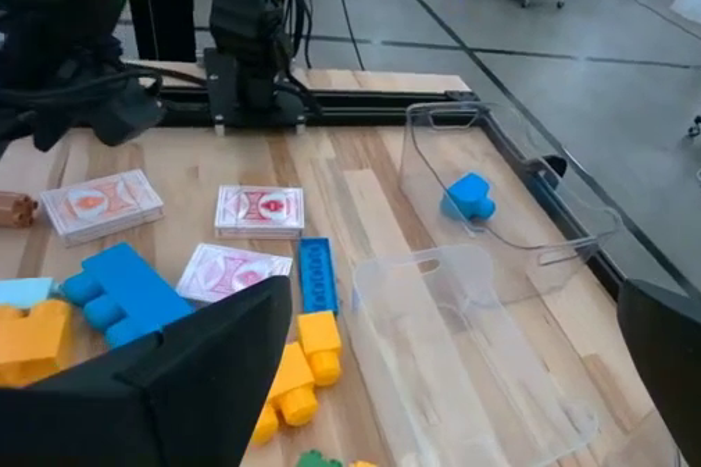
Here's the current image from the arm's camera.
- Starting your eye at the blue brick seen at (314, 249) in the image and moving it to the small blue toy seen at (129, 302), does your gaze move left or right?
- left
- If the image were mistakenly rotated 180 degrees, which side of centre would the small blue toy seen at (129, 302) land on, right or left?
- right
